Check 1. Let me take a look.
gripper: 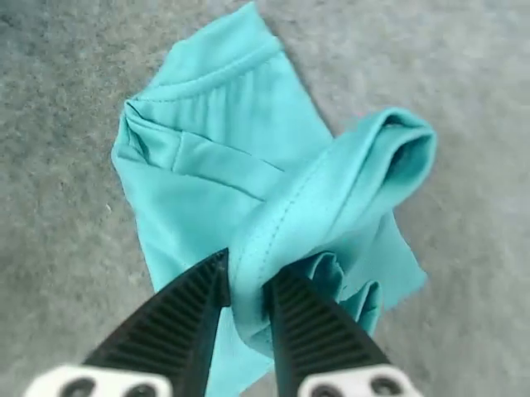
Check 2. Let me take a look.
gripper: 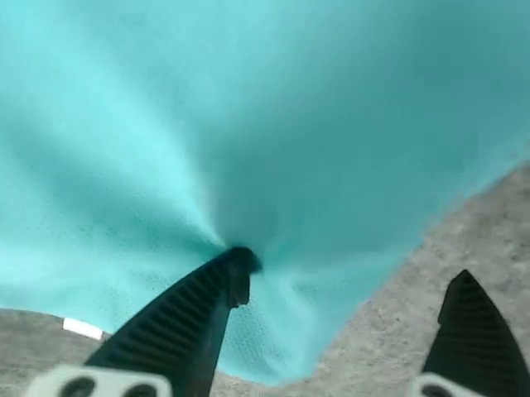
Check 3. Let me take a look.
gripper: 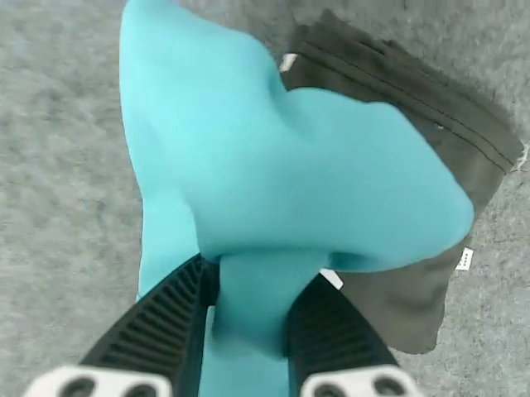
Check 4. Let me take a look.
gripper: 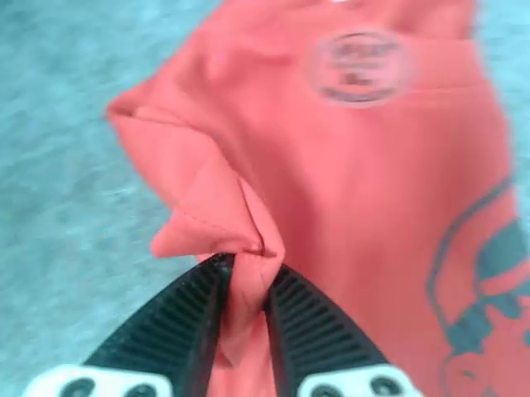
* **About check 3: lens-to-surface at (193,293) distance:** 0.105 m
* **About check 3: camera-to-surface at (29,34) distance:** 0.210 m
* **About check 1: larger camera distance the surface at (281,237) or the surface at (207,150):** The surface at (207,150)
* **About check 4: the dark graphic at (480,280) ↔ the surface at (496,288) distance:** 0.008 m
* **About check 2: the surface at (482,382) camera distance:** 0.074 m
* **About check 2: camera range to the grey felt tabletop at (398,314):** 0.156 m
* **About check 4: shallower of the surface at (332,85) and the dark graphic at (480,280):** The surface at (332,85)
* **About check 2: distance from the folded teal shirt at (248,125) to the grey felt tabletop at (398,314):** 0.105 m
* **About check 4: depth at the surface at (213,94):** 0.134 m
